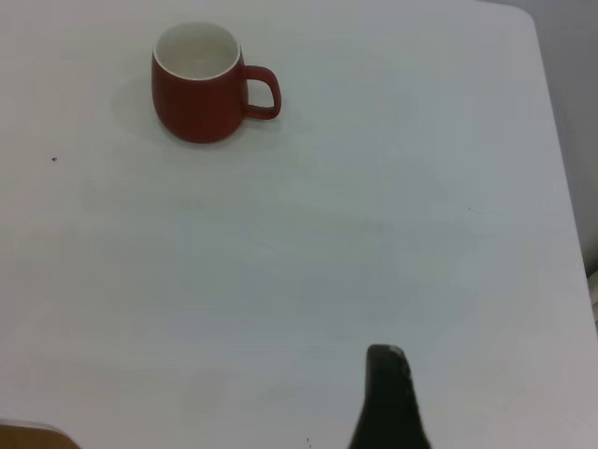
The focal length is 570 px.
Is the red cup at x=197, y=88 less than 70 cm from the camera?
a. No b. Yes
b. Yes
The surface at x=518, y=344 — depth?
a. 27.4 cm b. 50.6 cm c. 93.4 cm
b. 50.6 cm
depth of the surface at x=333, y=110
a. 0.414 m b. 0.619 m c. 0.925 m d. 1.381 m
b. 0.619 m
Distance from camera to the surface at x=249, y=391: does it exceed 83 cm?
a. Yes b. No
b. No
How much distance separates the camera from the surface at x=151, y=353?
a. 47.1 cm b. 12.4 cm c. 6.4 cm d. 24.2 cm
a. 47.1 cm
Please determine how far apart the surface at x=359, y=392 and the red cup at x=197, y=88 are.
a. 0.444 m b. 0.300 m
b. 0.300 m
